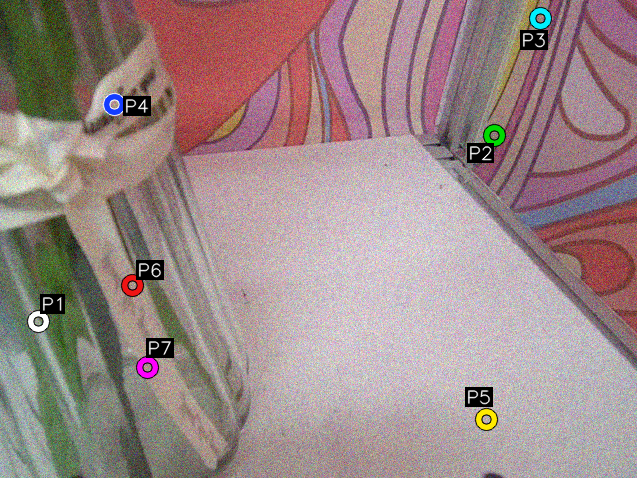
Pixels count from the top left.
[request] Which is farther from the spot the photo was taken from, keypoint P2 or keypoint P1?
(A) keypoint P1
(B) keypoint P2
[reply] B
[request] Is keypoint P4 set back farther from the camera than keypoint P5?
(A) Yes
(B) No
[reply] B
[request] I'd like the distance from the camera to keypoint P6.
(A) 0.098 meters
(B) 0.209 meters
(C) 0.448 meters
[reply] A
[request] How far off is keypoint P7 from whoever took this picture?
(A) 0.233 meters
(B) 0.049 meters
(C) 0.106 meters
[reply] C
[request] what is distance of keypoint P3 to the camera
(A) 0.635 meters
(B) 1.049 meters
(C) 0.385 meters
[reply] C
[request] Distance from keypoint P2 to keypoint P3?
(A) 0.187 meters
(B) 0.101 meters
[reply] B
